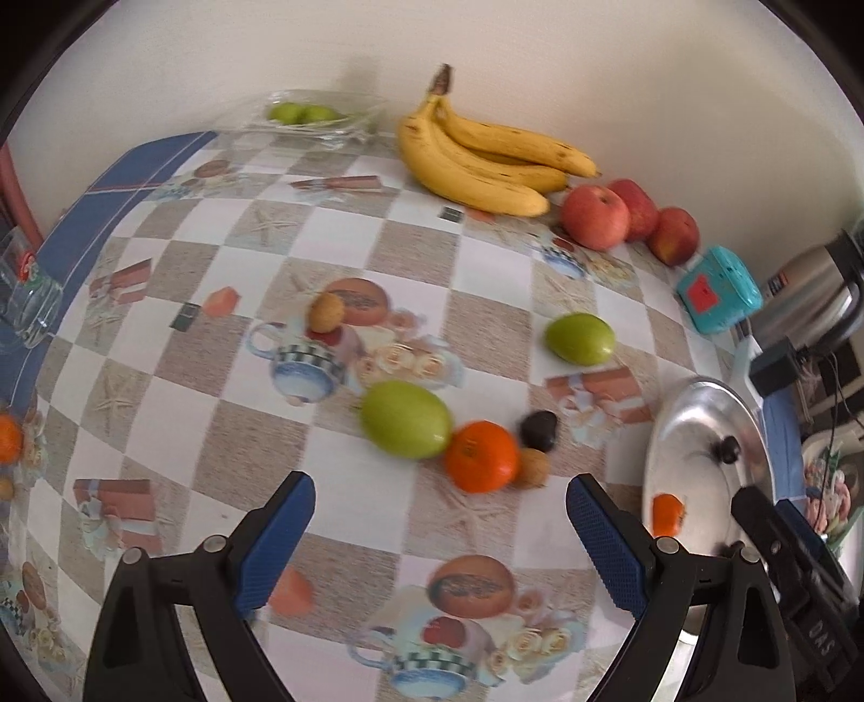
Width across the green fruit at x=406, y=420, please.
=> 4.8 cm.
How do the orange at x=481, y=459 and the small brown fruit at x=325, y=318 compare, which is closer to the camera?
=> The orange.
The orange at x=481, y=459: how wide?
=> 3.9 cm.
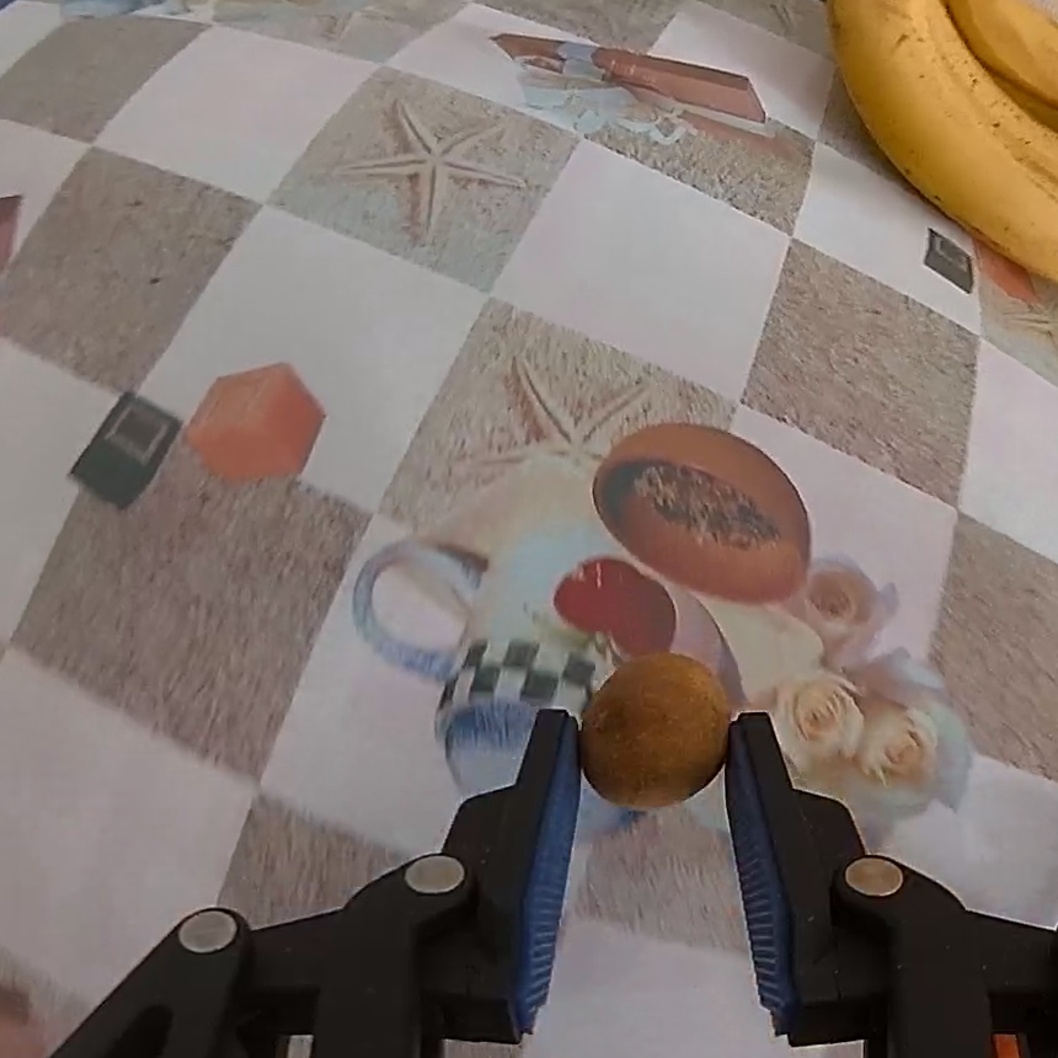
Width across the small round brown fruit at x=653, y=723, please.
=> 2.2 cm.
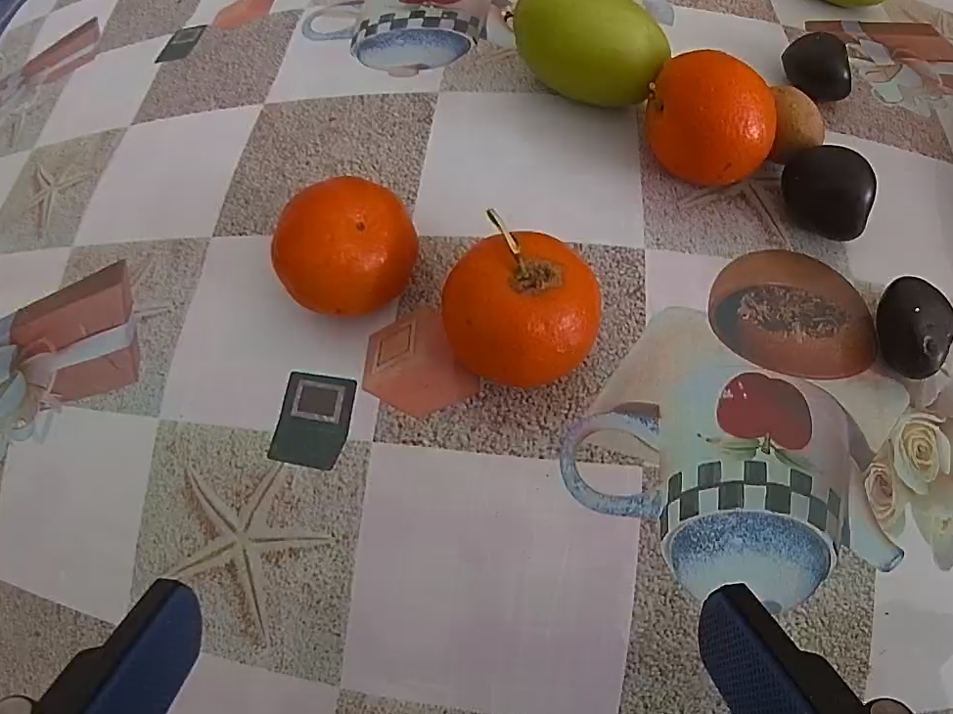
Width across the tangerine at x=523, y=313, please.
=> 3.5 cm.
